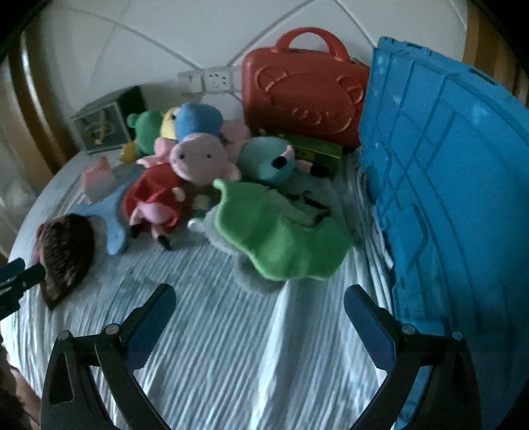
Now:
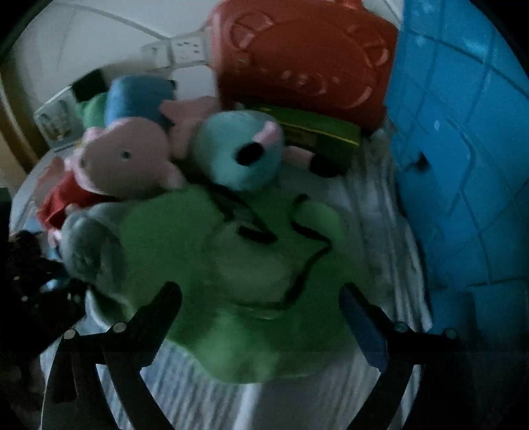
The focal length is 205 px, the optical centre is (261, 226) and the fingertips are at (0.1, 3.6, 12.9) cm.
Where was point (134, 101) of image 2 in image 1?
[201, 122]
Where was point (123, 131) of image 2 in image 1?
[204, 141]
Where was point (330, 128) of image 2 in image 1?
[323, 148]
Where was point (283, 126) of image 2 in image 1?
[294, 147]
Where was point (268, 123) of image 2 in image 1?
[288, 146]
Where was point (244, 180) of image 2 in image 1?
[276, 178]
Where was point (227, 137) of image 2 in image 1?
[267, 152]
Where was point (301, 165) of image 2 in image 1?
[305, 171]
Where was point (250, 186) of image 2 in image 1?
[279, 182]
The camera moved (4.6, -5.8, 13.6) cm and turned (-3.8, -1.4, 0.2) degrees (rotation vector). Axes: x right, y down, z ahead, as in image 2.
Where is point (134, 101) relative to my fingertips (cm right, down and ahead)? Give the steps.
Match in image 1: (201, 122)
Lens distortion: too large to triangulate
Depth by eye ≈ 16.0 cm
Right of the camera ≈ -14.0 cm
Down from the camera ≈ -13.6 cm
Offset = (right, down, depth) - fingertips = (-14.0, -13.6, 16.0) - (0.1, 3.6, 12.9) = (-14.1, -17.2, 3.1) cm
If I closed now, would that point be between the fingertips? no
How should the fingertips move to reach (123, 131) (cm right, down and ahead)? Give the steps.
Match in image 1: (204, 141)
Lens distortion: too large to triangulate
Depth by eye ≈ 14.8 cm
Right of the camera ≈ -13.4 cm
Down from the camera ≈ -9.1 cm
Offset = (right, down, depth) - fingertips = (-13.4, -9.1, 14.8) - (0.1, 3.6, 12.9) = (-13.5, -12.7, 1.9) cm
If I closed now, would that point be between the fingertips? no
